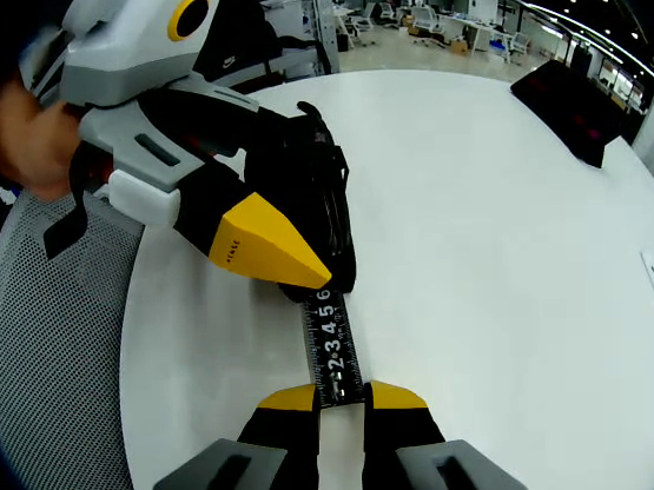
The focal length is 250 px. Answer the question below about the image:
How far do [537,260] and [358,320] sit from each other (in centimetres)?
14.3

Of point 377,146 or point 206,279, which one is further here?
point 377,146

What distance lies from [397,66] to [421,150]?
268.1cm

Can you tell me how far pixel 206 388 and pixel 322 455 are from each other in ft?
0.277

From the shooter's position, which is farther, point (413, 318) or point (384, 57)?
point (384, 57)

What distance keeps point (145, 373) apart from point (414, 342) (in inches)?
7.88

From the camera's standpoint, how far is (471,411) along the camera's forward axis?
0.099 m

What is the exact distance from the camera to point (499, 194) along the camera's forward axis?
17.4cm

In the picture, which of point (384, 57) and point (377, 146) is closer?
point (377, 146)

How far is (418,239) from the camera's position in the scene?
16.6 cm

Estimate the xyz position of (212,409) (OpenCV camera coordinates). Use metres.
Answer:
(-0.076, 0.103, 0.122)

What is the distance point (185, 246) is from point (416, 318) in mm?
196

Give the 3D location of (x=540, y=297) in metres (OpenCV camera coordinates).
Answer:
(0.148, 0.034, 0.124)

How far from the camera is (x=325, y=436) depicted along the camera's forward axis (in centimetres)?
10.7

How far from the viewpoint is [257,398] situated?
4.90 inches

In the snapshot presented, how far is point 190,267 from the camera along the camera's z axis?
18.5 cm

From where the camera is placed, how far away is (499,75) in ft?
6.437

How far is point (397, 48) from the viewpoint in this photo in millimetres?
2517

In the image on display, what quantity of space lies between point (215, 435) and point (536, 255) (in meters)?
0.260

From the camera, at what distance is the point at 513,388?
9.9 centimetres

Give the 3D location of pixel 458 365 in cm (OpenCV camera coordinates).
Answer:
(7.5, 6.9, 11.6)

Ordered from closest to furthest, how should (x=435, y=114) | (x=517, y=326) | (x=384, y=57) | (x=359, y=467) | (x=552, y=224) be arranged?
(x=359, y=467), (x=517, y=326), (x=552, y=224), (x=435, y=114), (x=384, y=57)

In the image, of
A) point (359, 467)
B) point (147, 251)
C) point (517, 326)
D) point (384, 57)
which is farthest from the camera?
point (384, 57)
